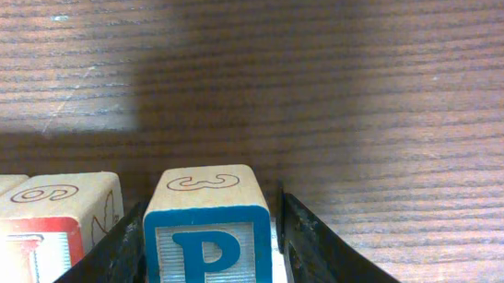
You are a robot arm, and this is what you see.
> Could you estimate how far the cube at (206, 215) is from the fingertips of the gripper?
0.027 metres
